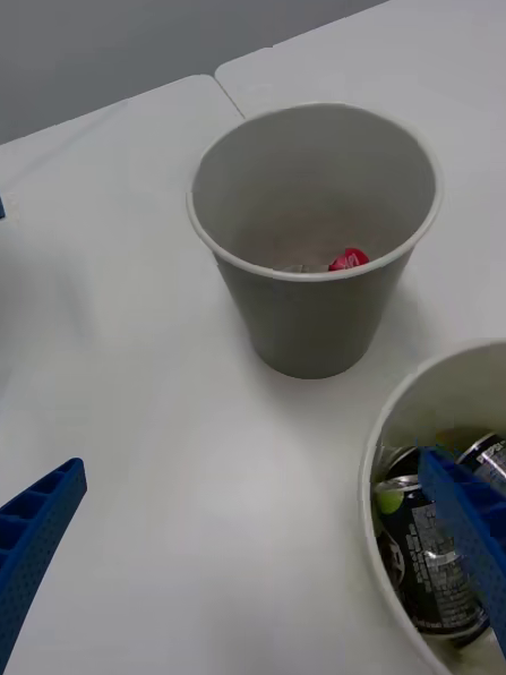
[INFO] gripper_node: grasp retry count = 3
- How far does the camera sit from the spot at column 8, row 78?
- 82.1 cm.
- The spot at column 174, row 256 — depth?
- 63.5 cm.
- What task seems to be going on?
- The gripper seems to be sorting items such as drink cans into bins.
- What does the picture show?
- Two light grey round bins stand on a white surface, one with a small red item inside and the other holding dark cans, with blue gripper fingers at the edges.
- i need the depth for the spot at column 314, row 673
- 37.6 cm.
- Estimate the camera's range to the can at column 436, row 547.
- 31.8 cm.
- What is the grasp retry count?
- 3 retries
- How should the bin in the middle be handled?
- Grip it gently by the rim and keep it upright so nothing inside spills out.
